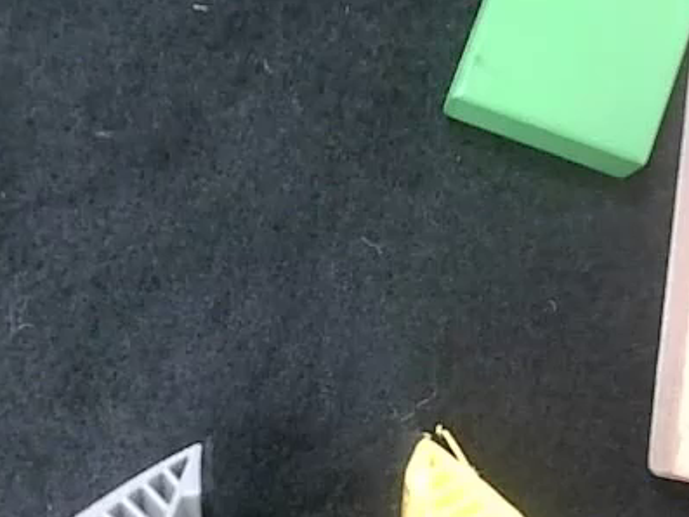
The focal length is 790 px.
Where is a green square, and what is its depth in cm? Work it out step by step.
Location: (573, 56)
Edge pixels: (476, 16), (672, 86)
Size in the image = sqrt((672 - 476)^2 + (86 - 16)^2) = 208 px
Actual size: about 3.5 cm
Depth = focal length * actual size / size in the image = 790 * 3.5 / 208 = 13.3 cm
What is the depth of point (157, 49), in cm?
14.3
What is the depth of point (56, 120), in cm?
14.2
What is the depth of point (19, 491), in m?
0.135
